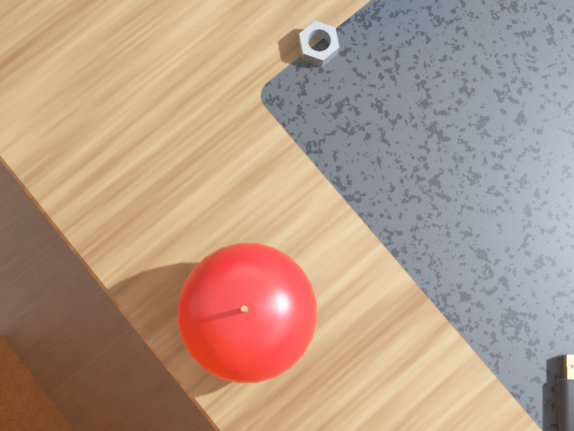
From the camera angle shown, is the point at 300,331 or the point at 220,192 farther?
the point at 220,192

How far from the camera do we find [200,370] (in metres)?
0.373

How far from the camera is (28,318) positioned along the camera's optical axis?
3.345ft

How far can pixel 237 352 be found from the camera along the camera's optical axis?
12.62 inches

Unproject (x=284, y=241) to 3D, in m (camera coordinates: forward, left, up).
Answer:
(0.385, 0.001, -0.013)

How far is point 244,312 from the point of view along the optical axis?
1.024ft

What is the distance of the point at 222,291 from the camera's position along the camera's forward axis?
32.2 cm

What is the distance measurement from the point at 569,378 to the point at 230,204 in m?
0.190

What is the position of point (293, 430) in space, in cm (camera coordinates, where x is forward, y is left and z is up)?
(36.9, -0.3, -10.7)

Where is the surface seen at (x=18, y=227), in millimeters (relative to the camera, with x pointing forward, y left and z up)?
(1040, 375, -17)

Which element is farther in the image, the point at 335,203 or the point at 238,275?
the point at 335,203

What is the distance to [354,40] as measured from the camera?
1.321ft

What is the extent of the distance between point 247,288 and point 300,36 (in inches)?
5.73

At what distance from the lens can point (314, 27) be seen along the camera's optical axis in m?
0.393

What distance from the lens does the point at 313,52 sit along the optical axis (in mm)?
390

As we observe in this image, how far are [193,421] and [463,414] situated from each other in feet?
2.255

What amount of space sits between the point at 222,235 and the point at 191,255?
0.062 feet

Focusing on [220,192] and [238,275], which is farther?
[220,192]

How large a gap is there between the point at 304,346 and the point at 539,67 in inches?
7.87

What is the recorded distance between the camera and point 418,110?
397 mm
